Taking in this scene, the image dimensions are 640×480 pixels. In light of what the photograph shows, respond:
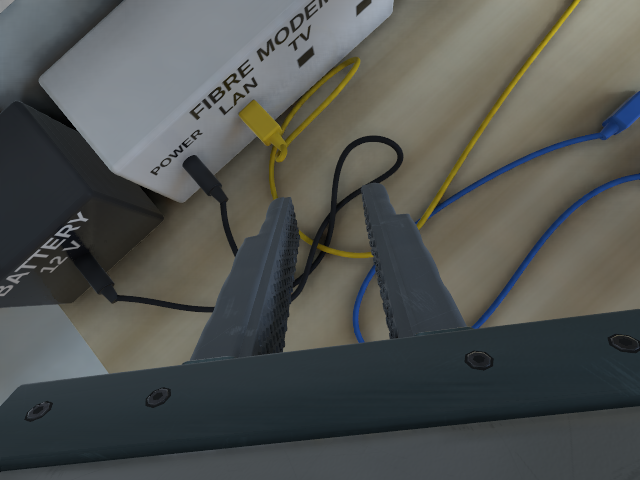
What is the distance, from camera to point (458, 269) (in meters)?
0.28

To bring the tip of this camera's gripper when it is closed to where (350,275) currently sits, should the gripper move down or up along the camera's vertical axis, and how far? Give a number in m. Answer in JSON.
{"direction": "down", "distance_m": 0.040}

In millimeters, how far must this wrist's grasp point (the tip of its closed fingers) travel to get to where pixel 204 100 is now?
99

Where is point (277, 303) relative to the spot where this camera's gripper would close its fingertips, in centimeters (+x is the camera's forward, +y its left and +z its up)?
(-7.2, 1.9, -3.6)

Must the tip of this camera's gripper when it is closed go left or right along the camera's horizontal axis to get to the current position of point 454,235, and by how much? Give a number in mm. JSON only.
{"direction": "right", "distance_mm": 90}

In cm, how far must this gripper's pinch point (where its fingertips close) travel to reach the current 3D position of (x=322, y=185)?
9.5

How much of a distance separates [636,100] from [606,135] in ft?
0.09

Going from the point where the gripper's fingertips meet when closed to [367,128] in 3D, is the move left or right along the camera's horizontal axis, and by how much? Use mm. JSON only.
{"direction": "right", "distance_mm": 31}

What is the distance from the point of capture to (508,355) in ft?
0.23

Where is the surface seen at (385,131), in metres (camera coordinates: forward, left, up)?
(0.298, -0.049, 0.081)

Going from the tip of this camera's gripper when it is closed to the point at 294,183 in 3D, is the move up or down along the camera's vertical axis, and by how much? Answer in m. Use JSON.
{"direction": "up", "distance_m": 0.028}

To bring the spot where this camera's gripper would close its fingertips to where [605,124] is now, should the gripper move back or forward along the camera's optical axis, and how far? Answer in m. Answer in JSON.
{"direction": "forward", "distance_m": 0.069}

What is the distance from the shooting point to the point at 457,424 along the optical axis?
62 millimetres

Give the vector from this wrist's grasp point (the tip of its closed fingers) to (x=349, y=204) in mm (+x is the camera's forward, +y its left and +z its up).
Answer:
(87, -17, 12)

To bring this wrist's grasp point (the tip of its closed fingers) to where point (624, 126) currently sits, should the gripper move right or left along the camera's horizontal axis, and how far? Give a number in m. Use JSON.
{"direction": "right", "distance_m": 0.197}

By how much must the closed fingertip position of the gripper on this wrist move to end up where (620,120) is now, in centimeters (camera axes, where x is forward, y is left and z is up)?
(5.8, -19.4, 6.5)

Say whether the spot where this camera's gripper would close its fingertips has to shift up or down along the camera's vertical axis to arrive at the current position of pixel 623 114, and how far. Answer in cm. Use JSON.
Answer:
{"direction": "up", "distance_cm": 6.9}

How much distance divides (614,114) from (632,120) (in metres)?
0.01

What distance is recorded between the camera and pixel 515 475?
0.05 metres
